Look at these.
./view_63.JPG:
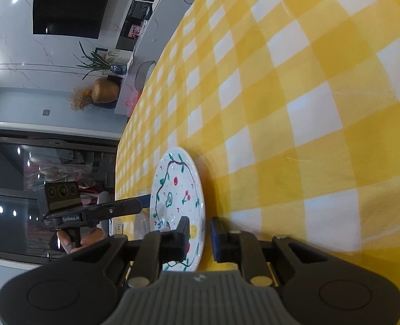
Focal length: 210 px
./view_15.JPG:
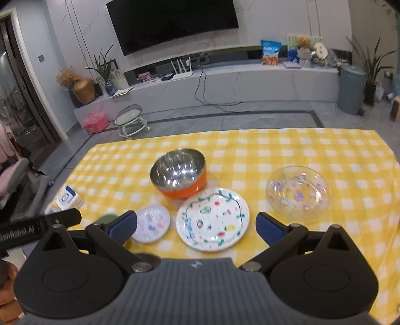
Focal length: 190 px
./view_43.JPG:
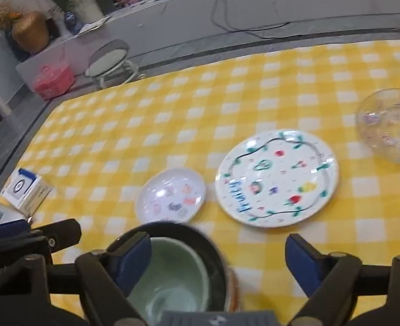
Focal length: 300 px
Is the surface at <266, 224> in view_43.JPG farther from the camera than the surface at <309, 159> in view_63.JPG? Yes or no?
yes

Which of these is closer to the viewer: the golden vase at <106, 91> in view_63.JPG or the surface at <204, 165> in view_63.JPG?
the surface at <204, 165> in view_63.JPG

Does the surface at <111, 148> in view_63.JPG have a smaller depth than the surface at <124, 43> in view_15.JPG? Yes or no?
no

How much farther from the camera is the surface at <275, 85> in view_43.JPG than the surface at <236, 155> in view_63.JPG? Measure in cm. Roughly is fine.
34 centimetres

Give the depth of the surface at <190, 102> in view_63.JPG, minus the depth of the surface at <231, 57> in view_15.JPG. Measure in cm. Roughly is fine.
-137 centimetres

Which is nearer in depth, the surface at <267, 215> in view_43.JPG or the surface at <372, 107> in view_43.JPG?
the surface at <267, 215> in view_43.JPG

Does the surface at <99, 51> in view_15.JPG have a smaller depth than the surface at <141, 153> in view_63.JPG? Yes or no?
no

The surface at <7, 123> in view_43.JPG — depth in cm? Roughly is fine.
218 centimetres

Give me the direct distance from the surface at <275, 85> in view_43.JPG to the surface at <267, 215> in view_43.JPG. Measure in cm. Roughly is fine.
26 centimetres

